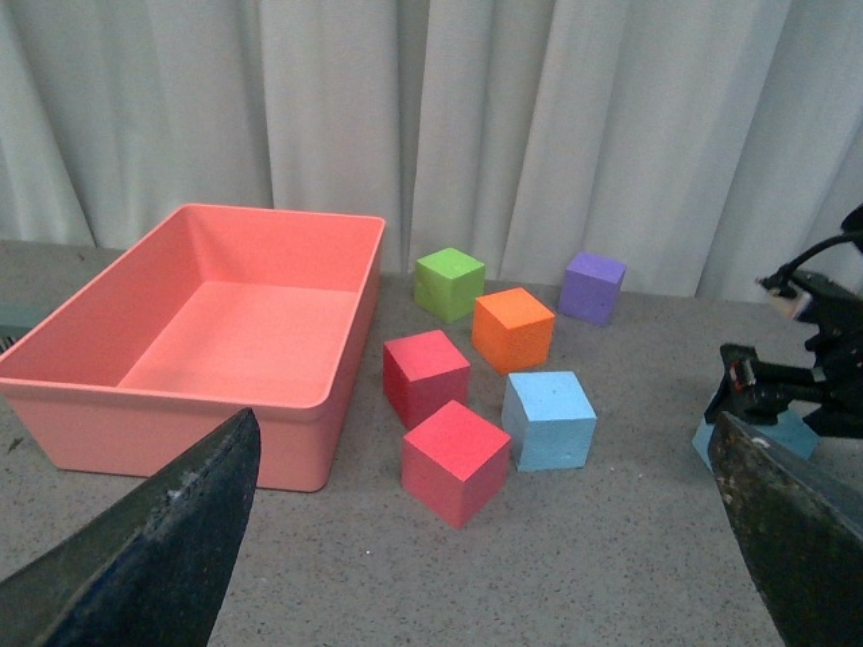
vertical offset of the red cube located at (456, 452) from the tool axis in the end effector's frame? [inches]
8.1 inches down
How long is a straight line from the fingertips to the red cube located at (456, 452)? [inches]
roughly 11.8 inches
